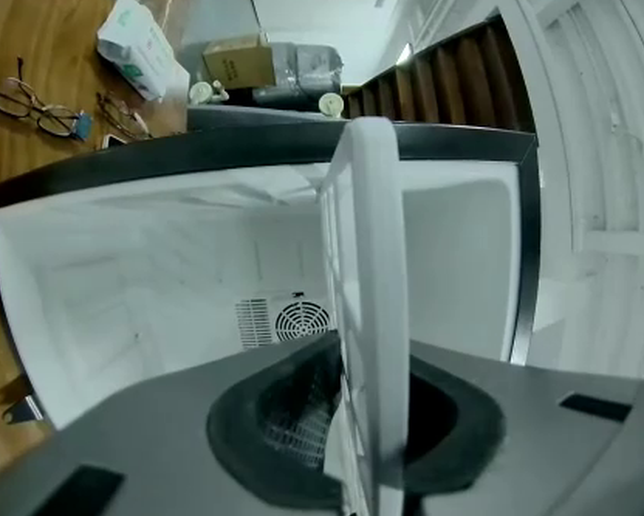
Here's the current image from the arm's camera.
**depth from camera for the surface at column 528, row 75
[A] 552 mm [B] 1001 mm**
[B] 1001 mm

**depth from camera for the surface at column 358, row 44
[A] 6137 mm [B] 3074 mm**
[B] 3074 mm

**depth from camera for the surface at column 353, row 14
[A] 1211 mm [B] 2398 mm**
[B] 2398 mm

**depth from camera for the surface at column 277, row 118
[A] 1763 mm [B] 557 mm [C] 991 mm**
[C] 991 mm

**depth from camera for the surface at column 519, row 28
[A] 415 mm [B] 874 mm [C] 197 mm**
[B] 874 mm

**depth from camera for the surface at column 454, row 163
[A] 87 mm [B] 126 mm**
[B] 126 mm

